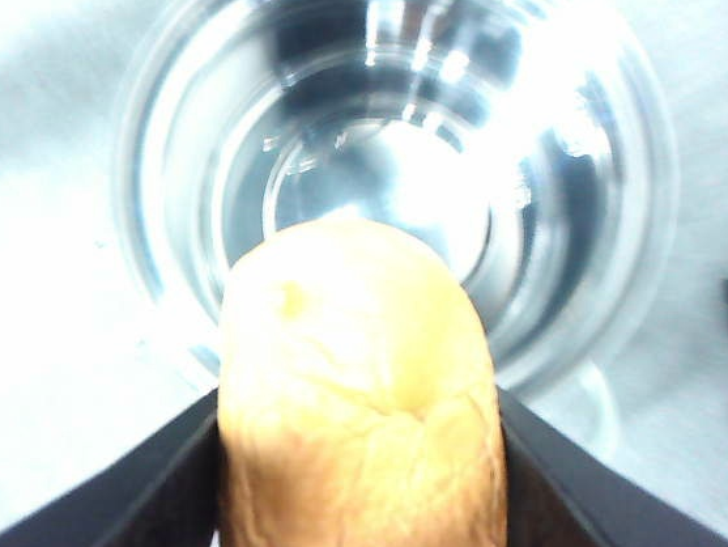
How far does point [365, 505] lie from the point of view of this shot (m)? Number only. 0.087
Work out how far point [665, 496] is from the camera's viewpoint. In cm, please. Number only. 37.5
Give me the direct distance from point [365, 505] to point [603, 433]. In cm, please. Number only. 33.4
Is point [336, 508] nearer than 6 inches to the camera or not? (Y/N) Y.
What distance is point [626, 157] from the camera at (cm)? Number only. 26.6
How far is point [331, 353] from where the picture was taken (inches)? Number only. 3.6
